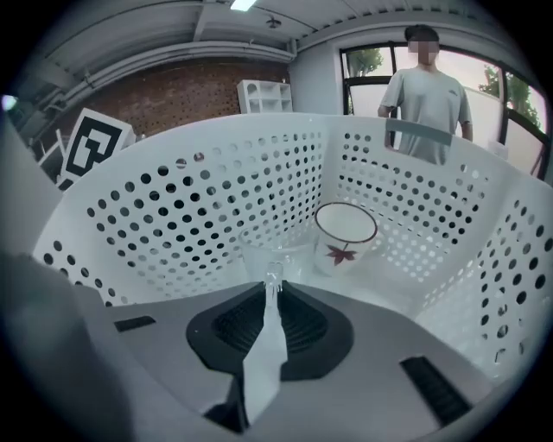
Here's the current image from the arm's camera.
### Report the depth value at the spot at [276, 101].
1.96 m

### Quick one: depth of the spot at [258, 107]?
1.86 m

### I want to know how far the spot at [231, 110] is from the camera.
1.84 m

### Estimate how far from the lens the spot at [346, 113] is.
1.88 m

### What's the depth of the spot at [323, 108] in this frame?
1.91 m

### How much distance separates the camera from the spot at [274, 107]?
2.03 m

